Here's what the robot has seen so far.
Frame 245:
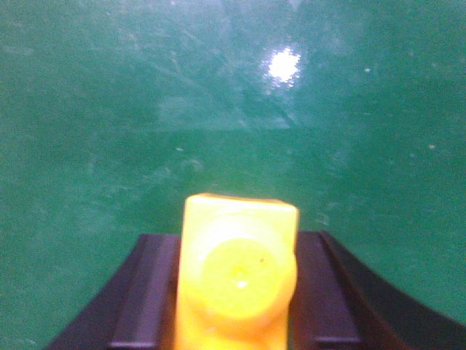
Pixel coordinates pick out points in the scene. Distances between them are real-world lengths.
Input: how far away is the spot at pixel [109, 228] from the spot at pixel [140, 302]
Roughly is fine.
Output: Roughly 6 cm
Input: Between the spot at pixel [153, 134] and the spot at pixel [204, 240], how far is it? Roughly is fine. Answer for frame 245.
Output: Roughly 7 cm
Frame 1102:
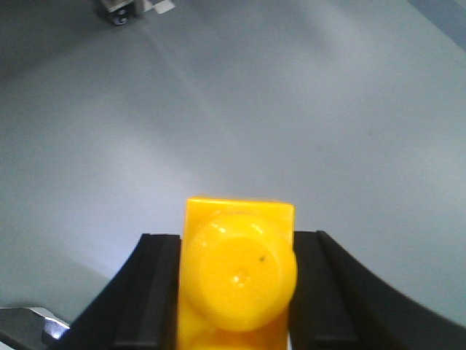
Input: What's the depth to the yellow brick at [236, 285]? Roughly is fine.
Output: Roughly 11 cm
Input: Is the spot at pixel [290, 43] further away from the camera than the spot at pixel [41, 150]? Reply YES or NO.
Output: YES
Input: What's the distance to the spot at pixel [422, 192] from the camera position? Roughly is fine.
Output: Roughly 127 cm
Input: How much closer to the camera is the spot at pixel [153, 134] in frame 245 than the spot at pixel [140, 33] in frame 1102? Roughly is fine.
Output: 121 cm
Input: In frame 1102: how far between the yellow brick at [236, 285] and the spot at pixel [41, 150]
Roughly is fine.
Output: Roughly 119 cm
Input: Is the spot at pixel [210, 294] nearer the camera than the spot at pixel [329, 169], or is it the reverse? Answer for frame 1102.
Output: The spot at pixel [210, 294]
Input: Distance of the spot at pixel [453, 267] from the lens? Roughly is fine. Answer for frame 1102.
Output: Roughly 118 cm
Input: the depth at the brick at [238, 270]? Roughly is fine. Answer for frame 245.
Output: Roughly 9 cm
